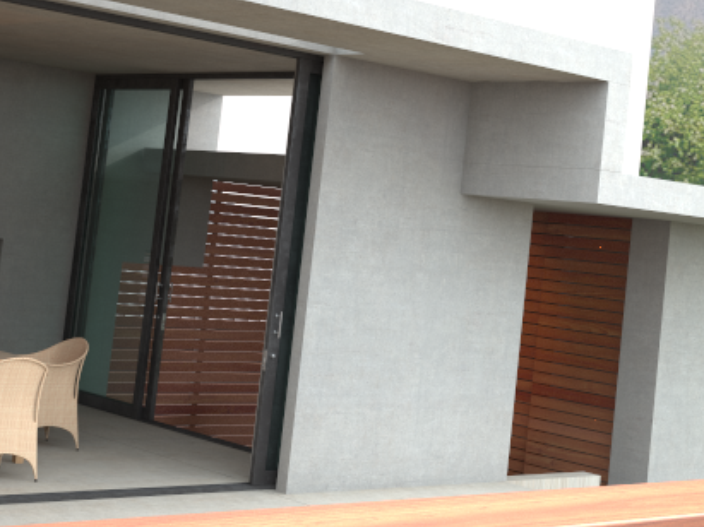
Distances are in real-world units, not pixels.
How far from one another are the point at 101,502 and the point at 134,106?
5.42 metres

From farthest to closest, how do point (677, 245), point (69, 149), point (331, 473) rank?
point (69, 149) → point (677, 245) → point (331, 473)

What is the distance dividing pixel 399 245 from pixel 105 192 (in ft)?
14.4

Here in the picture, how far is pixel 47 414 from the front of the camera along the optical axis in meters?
12.3

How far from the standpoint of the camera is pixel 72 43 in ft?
41.8

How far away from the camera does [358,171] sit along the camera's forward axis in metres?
11.6

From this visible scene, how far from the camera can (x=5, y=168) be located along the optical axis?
15.1 meters

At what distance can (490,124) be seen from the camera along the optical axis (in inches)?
476

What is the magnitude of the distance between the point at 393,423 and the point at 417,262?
1.27 metres

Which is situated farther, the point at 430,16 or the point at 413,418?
the point at 413,418

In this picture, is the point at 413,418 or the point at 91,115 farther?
the point at 91,115

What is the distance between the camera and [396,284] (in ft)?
39.2

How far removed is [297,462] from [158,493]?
42.2 inches

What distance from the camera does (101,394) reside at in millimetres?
15056

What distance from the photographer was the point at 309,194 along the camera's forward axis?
1151 centimetres

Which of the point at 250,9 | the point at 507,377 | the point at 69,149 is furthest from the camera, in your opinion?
the point at 69,149

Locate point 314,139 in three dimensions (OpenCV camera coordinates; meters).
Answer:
(-0.28, -0.95, 11.61)

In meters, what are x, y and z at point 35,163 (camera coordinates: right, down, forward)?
(-3.08, -1.00, 15.28)

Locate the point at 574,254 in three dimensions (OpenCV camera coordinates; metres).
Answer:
(2.26, -0.09, 15.30)

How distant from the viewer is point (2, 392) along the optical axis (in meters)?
10.8

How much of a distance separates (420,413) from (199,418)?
5.53 metres

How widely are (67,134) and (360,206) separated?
15.9ft

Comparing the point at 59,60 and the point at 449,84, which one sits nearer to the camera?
the point at 449,84
